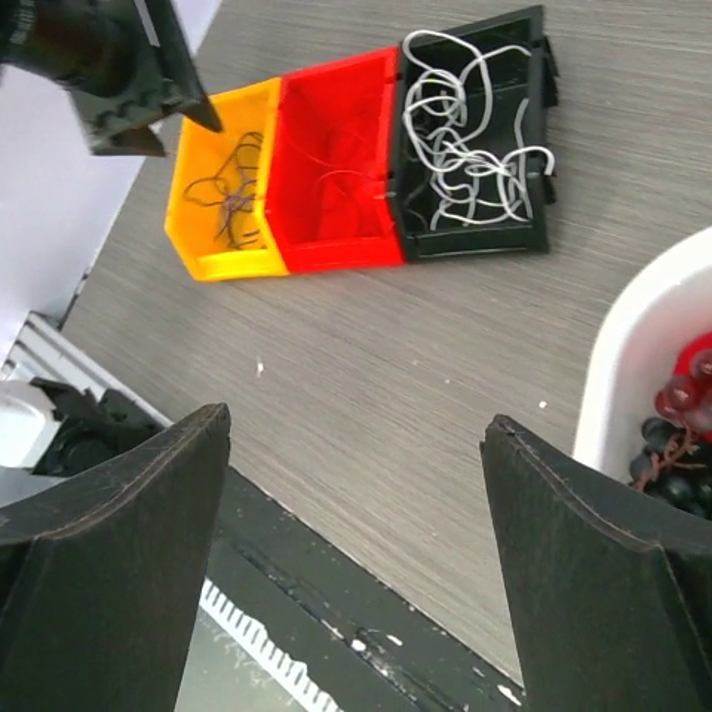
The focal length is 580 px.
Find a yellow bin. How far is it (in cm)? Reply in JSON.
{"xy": [215, 226], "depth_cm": 62.1}
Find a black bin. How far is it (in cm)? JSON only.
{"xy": [429, 244], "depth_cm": 47.8}
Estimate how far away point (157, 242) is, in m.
0.692
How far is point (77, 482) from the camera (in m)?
0.095
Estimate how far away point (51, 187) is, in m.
0.732
